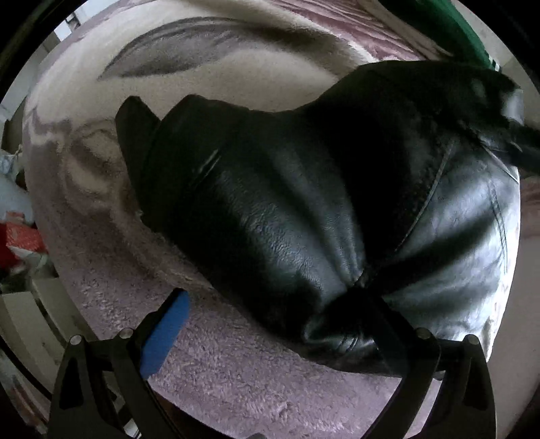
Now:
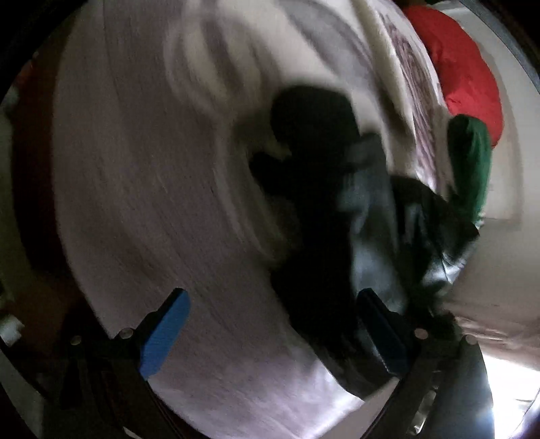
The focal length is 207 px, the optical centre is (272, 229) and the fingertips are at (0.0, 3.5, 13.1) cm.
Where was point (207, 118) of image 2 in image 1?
[105, 212]
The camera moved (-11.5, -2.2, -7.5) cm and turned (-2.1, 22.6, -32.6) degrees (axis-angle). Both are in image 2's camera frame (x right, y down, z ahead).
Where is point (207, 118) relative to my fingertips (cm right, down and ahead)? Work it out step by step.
Same point in image 1: (105, 212)
Lens distortion: too large to triangulate
Estimated depth: about 15.7 cm
Right of the camera: about -5.7 cm
Down from the camera: about -9.8 cm
From the fingertips = (right, down, depth) - fingertips = (-5.7, -9.8, 15.7) - (0.0, 3.5, 13.1) = (-5.7, -13.3, 2.6) cm
Between the fingers? no
